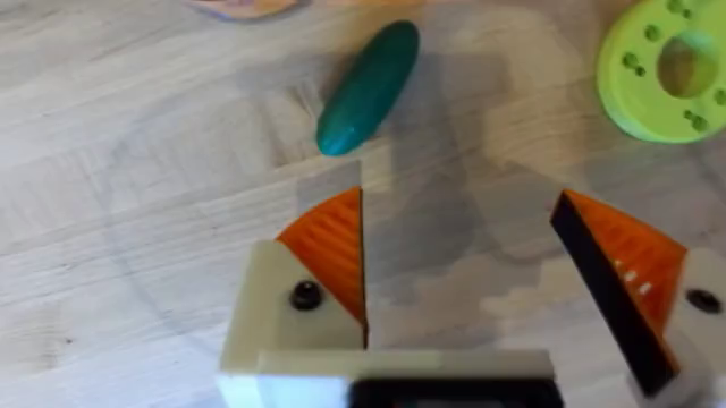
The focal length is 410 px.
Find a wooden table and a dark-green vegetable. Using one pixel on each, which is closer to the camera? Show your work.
Wooden table: pixel (136, 193), depth ≈ 27.1 cm
Dark-green vegetable: pixel (368, 86), depth ≈ 24.3 cm
Comparison: 24.3 < 27.1
Closer: dark-green vegetable
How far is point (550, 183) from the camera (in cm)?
27.3
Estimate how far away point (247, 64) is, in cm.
26.7
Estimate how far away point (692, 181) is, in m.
0.27
